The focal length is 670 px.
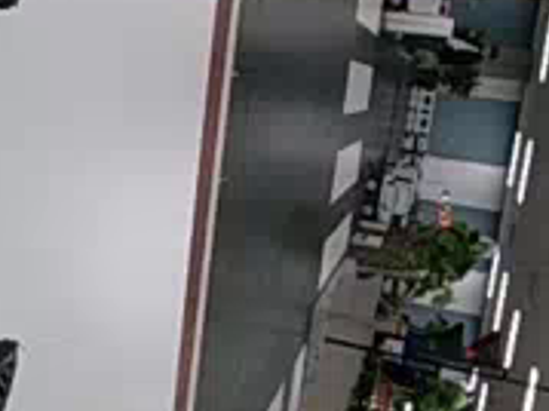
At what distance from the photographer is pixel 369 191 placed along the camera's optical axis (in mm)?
9641

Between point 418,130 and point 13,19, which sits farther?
point 418,130

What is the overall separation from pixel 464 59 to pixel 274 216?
898.0cm

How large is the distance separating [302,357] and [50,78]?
6286 millimetres

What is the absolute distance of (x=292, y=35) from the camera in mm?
4187

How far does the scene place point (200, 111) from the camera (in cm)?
54.2

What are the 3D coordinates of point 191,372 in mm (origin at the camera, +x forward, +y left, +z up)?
(3385, 414, -836)

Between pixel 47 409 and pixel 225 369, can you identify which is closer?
pixel 47 409

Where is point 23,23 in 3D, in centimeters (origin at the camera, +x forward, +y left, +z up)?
(31.8, 12.2, 8.9)

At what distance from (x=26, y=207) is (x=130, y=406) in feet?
0.74

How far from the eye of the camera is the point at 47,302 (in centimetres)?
38.1

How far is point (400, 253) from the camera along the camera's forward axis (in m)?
8.88

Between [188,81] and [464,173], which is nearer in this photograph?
[188,81]

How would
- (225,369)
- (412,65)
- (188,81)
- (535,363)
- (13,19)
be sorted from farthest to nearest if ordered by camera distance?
(412,65) > (535,363) > (225,369) > (188,81) > (13,19)

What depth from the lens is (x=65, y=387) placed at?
1.378 ft

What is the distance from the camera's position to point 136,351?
50.7 cm

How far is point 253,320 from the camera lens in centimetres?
444.3

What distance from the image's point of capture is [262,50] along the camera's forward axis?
3624 mm

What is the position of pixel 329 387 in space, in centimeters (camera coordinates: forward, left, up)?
(824.2, -67.9, -222.6)

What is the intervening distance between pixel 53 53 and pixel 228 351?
375.2cm

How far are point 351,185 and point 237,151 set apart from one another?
14.945 feet

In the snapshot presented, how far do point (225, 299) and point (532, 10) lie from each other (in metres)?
10.47

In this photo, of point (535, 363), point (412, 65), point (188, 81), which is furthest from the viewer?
point (412, 65)
